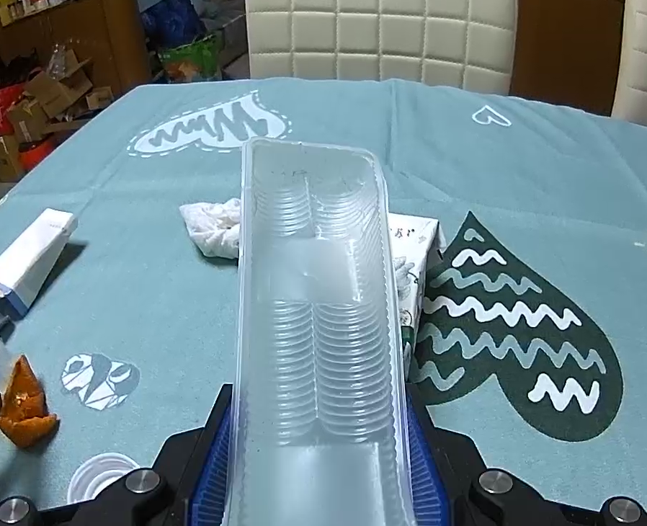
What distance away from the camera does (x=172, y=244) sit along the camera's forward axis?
0.954 feet

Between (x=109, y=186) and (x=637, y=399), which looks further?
(x=109, y=186)

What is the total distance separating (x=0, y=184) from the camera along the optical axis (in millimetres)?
2071

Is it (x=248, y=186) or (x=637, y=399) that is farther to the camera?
(x=637, y=399)

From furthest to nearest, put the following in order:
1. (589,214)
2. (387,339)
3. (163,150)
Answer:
1. (163,150)
2. (589,214)
3. (387,339)

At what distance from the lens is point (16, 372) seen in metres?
0.194

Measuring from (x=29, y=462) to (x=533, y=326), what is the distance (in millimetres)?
278

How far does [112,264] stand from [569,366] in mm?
288

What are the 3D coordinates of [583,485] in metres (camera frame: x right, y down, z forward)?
(0.117, 0.097, 0.156)

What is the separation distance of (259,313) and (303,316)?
1.4 cm

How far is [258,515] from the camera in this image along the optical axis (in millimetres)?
108

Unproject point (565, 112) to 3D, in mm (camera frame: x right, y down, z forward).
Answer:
(289, -185, 457)

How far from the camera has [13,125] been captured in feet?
6.199

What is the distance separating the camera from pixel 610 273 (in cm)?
25.6

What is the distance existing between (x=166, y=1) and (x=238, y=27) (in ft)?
2.838

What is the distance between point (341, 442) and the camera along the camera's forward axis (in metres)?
0.121

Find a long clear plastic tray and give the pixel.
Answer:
[320,336]

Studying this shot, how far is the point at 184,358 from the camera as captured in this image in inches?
8.67
